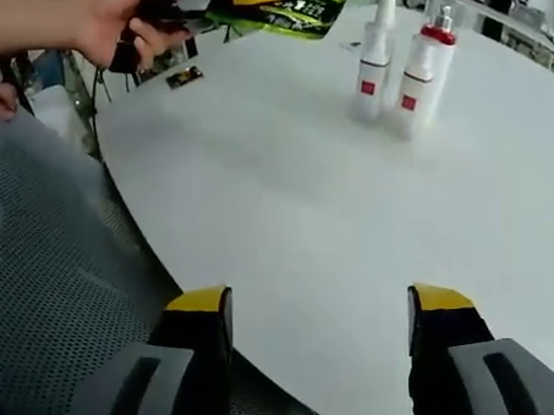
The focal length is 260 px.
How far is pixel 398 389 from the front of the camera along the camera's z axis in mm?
128

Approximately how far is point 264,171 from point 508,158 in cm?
30.4

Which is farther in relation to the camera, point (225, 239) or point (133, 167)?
point (133, 167)

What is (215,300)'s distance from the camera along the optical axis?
0.314 feet

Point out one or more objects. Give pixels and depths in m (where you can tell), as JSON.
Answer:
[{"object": "pointed white cap", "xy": [387, 3], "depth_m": 0.183}, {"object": "small dark tag", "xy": [185, 76], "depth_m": 0.409}, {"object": "round white table", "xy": [329, 219], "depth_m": 0.213}, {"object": "grey mesh chair", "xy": [26, 256]}, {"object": "red cap", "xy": [439, 36], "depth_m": 0.168}, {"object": "flat green packet", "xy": [299, 4], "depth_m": 0.175}]

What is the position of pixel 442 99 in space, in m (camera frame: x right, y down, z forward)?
(0.245, -0.160, 0.304)

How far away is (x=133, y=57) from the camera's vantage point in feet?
0.637

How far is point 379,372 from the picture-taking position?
13.8cm

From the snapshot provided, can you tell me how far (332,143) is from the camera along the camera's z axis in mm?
265

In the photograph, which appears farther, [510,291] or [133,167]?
[133,167]

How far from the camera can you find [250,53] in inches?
17.45

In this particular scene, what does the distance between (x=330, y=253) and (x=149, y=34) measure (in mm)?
259

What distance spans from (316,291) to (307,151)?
144 mm

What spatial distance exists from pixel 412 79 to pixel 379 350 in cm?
23.6

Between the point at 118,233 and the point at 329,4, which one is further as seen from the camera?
the point at 118,233

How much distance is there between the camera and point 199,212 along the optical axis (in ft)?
0.759

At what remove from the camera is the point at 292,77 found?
36.1 cm

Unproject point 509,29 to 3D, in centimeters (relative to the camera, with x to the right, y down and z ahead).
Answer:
(297.0, -229.1, 169.6)
